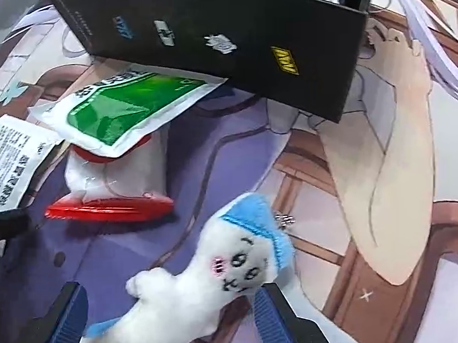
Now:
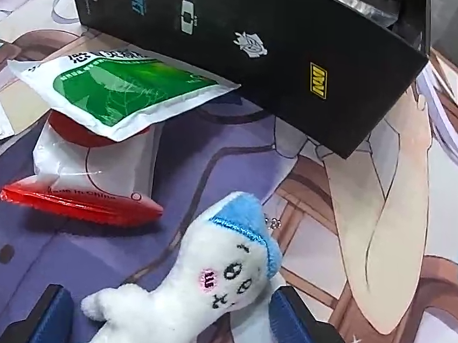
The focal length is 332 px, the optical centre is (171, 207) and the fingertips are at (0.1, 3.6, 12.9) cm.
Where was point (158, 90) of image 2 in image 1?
[149, 105]
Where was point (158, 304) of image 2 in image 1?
[180, 284]
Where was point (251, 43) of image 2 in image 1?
[220, 43]
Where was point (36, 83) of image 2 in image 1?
[54, 122]
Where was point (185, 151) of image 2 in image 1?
[190, 147]
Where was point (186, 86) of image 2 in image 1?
[175, 94]
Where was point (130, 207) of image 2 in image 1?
[146, 204]
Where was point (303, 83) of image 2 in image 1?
[275, 65]
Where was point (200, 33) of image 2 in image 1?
[180, 43]
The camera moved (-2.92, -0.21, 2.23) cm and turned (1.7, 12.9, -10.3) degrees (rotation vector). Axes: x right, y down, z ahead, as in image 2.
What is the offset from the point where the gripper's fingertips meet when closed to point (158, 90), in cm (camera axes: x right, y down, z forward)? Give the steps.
In image 1: (149, 105)
Lens distortion: small
Without the rotation = (149, 105) rotated by (-1.7, -12.9, 10.3) degrees = (91, 103)
Disparity in x = 91 − 158 = -67 px
Pixels from centre = 91 − 171 = -80 px
Depth = (focal length × move right − pixels from centre × move ahead) / disparity = (332 × (-2.92) − (-80) × 2.23) / (-67) = (-969.44 − (-178.4)) / (-67) = -791.04 / (-67) = 11.8 cm
Right of the camera ≈ -0.5 cm
Down from the camera ≈ -4.4 cm
From the fingertips = (right, down, depth) − fingertips = (-0.5, -4.4, 11.8) − (0.1, 3.6, 12.9) = (-0.6, -8.0, -1.1) cm
Between the fingers? no
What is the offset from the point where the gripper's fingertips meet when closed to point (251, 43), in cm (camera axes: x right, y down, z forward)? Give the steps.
In image 1: (220, 43)
Lens distortion: significant, but it mostly cancels in the depth
Without the rotation = (220, 43) rotated by (-1.7, -12.9, 10.3) degrees = (172, 62)
Disparity in x = 172 − 251 = -79 px
Pixels from centre = 172 − 171 = 1 px
Depth = (focal length × move right − pixels from centre × move ahead) / disparity = (332 × (-2.92) − 1 × 2.23) / (-79) = (-969.44 − 2.23) / (-79) = -971.67 / (-79) = 12.3 cm
Right of the camera ≈ 3.3 cm
Down from the camera ≈ -6.8 cm
From the fingertips = (right, down, depth) − fingertips = (3.3, -6.8, 12.3) − (0.1, 3.6, 12.9) = (3.2, -10.4, -0.6) cm
Between the fingers? no
